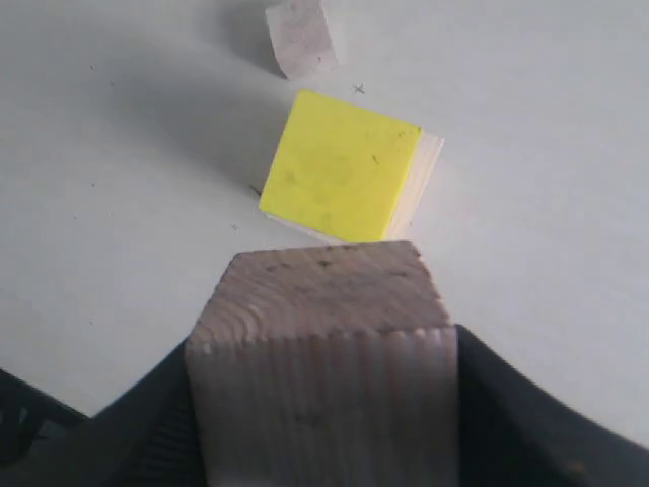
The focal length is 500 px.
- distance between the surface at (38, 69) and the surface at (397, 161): 330 mm
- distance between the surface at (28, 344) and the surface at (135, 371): 93 mm
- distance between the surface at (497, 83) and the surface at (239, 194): 202 mm
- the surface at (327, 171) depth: 229 mm
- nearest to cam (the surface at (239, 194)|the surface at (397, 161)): The surface at (397, 161)
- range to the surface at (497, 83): 354 mm
